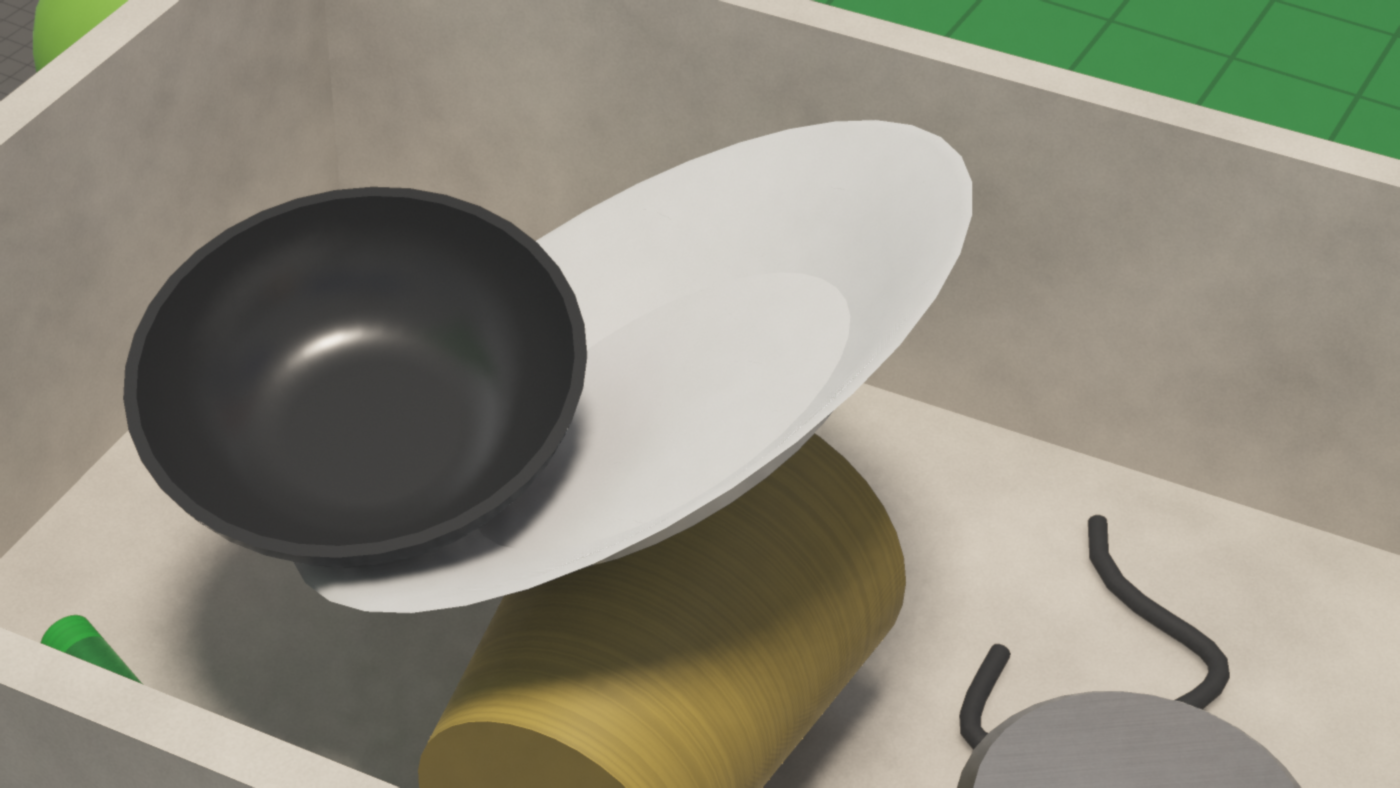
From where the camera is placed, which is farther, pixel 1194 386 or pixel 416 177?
pixel 416 177

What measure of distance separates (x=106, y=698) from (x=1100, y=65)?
19.96 inches

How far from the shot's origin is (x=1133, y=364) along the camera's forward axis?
0.654 m

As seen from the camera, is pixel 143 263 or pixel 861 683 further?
pixel 143 263

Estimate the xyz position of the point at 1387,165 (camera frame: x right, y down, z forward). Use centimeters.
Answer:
(17.3, -5.8, 59.2)

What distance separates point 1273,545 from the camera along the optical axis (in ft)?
2.149

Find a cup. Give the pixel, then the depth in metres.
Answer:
(683, 646), 0.513 metres

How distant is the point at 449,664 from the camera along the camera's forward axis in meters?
0.611

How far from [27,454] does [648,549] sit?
7.84 inches

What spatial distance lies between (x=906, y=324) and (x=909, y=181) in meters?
0.076

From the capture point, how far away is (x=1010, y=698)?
1.996ft

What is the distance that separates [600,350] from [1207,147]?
0.538 feet

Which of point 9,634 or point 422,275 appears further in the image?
point 422,275

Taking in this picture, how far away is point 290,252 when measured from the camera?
572 millimetres

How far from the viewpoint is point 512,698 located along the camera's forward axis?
50.2cm

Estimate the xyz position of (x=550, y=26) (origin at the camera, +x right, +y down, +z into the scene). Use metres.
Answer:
(-0.043, -0.105, 0.672)

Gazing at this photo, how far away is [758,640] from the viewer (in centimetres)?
52.4

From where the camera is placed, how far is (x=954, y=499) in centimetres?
66.5
